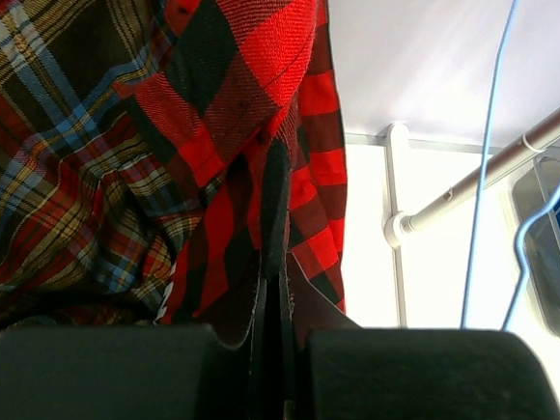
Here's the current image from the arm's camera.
1. Camera distance of the brown-olive plaid shirt at 58,170? Tell me briefly.
Approximately 225 millimetres.
2. Where along the depth axis is the point at 23,41, counting from the camera? Tell me briefly.
The camera is 160 millimetres from the point at 23,41.
3. I'm trying to tell which is farther from the camera, the point at 239,318 or the point at 492,268. Tell me briefly.
The point at 492,268 is the more distant one.
4. the point at 62,232 or the point at 320,318 nearer to camera
Tell me briefly.
Closer: the point at 320,318
5. Camera-to-point at 85,303 range? Tell me briefly.
The point at 85,303 sits about 303 millimetres away.
6. I want to know how far the point at 59,210 is from the camera. Tell me briefly.
It's about 237 millimetres away.
7. Based on this photo, what's the distance between the point at 62,232 and the brown-olive plaid shirt at 58,170? Tell me briefly.
The distance is about 46 millimetres.
